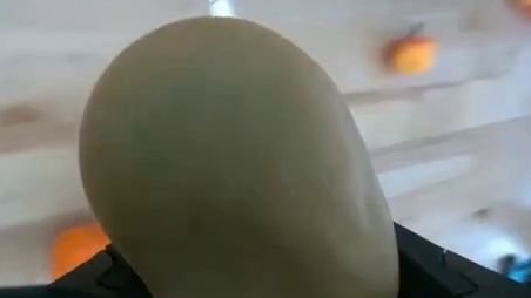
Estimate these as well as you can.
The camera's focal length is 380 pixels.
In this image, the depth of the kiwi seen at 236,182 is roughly 58 millimeters.
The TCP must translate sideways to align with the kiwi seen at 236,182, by 9 millimeters to the left.
